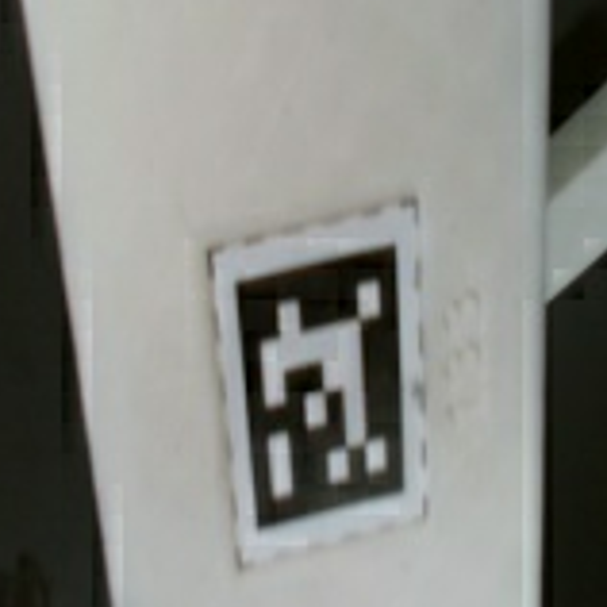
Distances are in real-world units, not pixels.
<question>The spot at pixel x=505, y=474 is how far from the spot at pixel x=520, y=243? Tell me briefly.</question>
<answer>Close to 1.8 centimeters.</answer>
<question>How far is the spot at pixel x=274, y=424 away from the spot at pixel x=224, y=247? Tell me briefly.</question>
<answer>approx 1.5 centimeters</answer>
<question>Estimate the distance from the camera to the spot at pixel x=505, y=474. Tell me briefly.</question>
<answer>8.1 centimeters.</answer>
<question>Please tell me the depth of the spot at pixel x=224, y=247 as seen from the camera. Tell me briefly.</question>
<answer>I'd estimate 7.4 centimeters.</answer>
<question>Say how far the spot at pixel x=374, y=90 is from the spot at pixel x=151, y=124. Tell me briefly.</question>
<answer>About 2.6 centimeters.</answer>
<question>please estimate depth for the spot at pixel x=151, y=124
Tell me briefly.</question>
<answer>Maybe 7.0 centimeters.</answer>
